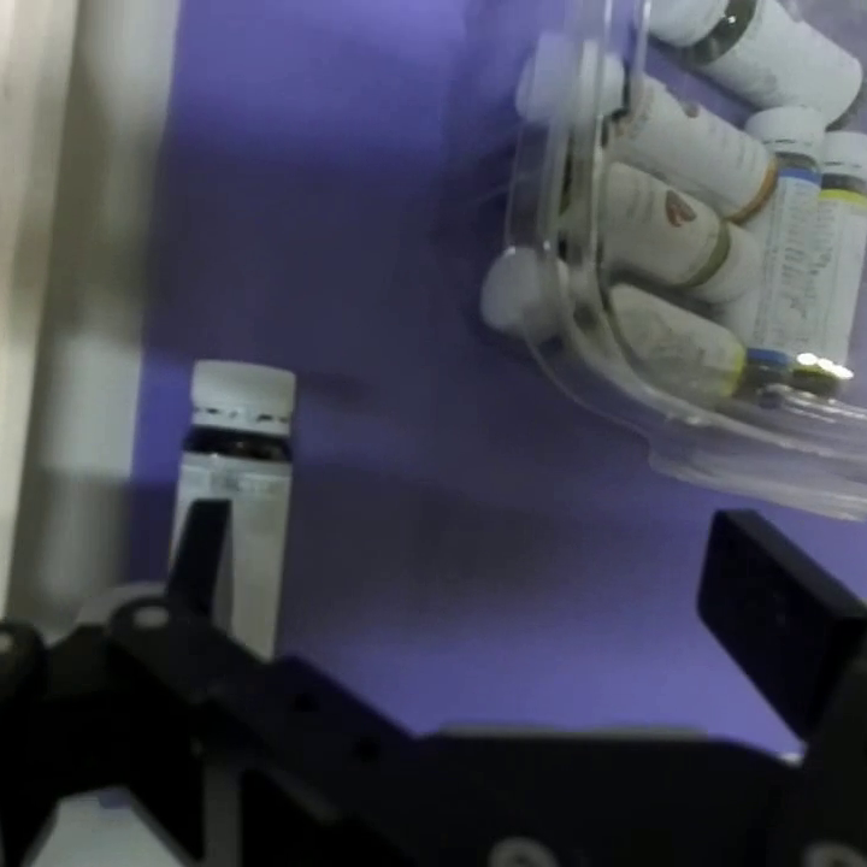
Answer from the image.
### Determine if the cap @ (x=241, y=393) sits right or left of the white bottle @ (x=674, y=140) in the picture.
left

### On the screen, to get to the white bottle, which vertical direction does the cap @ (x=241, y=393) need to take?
up

